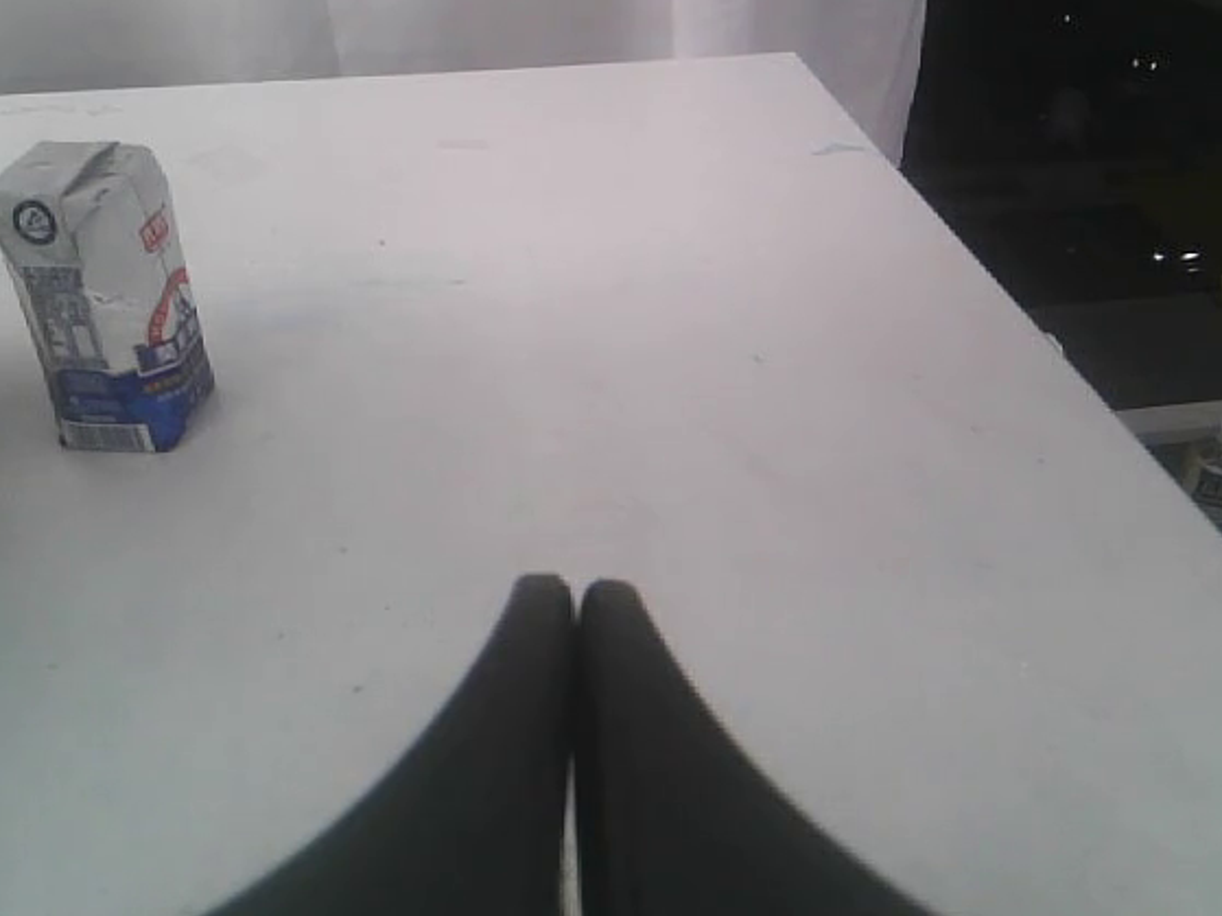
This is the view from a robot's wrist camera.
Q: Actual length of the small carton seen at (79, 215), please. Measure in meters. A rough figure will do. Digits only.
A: 0.11
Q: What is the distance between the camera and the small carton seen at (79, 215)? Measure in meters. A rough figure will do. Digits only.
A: 0.34
